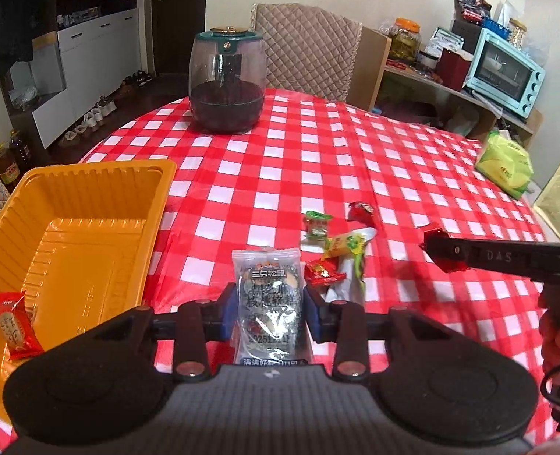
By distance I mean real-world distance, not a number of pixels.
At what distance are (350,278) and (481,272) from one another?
0.710ft

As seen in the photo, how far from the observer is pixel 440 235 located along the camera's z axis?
214 mm

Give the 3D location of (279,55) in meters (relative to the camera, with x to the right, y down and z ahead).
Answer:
(0.001, -0.682, 0.938)

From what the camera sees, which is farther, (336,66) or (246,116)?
(336,66)

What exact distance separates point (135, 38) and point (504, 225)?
327.5cm

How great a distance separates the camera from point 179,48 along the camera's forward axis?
7.855 ft

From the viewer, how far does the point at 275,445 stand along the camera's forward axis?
0.04 metres

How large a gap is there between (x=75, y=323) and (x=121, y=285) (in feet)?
0.21

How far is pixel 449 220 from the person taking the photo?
0.36m

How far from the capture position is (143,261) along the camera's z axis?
0.18 metres

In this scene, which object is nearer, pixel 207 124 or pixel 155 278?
pixel 155 278

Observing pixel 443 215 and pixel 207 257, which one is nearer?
pixel 207 257

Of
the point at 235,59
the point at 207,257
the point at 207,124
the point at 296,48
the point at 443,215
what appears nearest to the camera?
the point at 207,257

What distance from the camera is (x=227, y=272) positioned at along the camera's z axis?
0.26 m

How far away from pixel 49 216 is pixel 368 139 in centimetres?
53.3

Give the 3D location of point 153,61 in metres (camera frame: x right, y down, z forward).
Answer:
(-1.442, -1.907, 2.478)

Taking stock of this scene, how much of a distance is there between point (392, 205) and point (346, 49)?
0.87m

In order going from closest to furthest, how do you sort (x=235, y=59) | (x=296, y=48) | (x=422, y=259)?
(x=422, y=259), (x=235, y=59), (x=296, y=48)

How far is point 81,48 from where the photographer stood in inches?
55.24

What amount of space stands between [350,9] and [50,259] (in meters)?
1.37

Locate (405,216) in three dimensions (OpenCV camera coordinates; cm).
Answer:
(17.2, -1.4, 34.7)

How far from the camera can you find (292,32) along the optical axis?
87.1 cm

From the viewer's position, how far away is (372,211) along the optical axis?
1.053 feet
